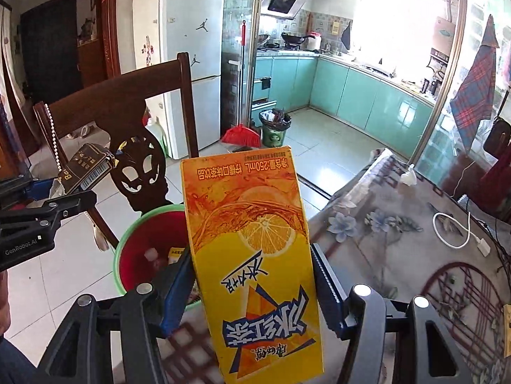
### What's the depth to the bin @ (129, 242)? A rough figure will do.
402 mm

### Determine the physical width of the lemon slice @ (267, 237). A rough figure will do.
20 mm

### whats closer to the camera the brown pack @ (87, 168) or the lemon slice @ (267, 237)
The lemon slice

